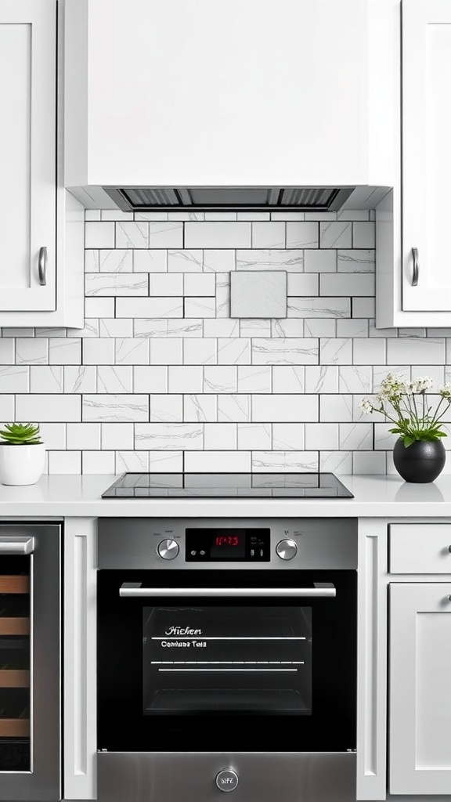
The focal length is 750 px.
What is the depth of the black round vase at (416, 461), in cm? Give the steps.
Edge pixels: (393, 461), (445, 461)
Actual size ~ 16.6 cm
Size in pixels = 445 - 393 = 52 px
Distance from the camera = focal length * actual size / size in pixels = 750 * 16.6 / 52 = 239.4 cm
